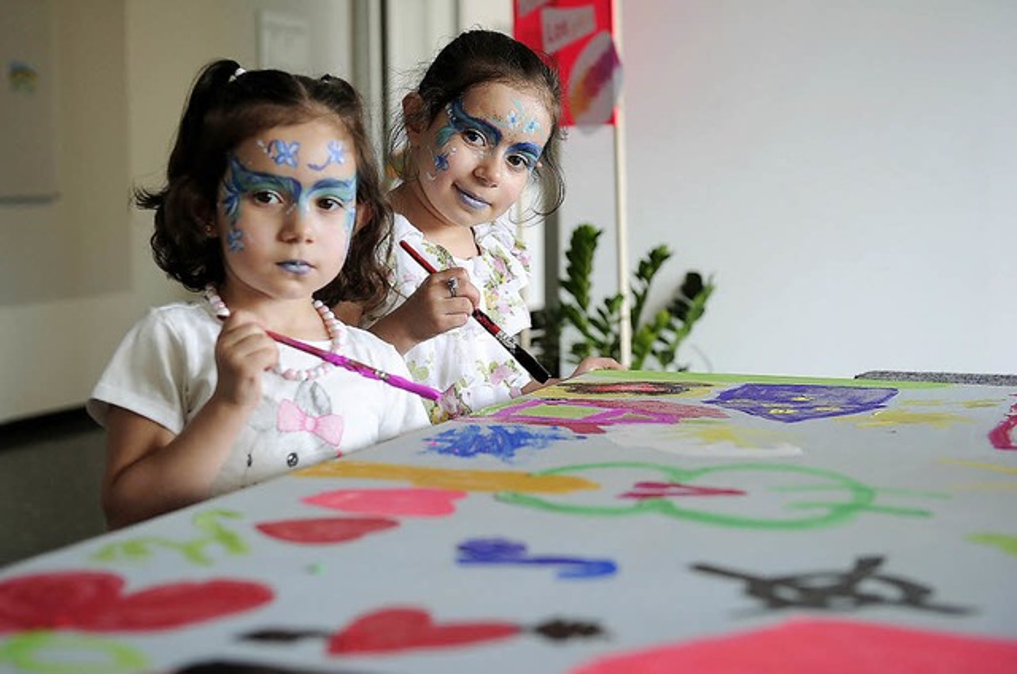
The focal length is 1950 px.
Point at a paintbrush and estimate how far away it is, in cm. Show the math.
Location: (358, 367)
Edges: (266, 333), (440, 396)
Size in pixels = √((440 - 266)² + (396 - 333)²) = 185 px
Actual size ≈ 14.9 cm
Depth = focal length · actual size / size in pixels = 1950 · 14.9 / 185 = 157.1 cm
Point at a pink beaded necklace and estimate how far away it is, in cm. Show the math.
Location: (328, 326)
Edges: (205, 298), (337, 352)
Size in pixels = √((337 - 205)² + (352 - 298)²) = 143 px
Actual size ≈ 12.1 cm
Depth = focal length · actual size / size in pixels = 1950 · 12.1 / 143 = 165.0 cm
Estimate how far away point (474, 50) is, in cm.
203.3
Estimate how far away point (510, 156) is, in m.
1.991
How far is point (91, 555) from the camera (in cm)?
111.2
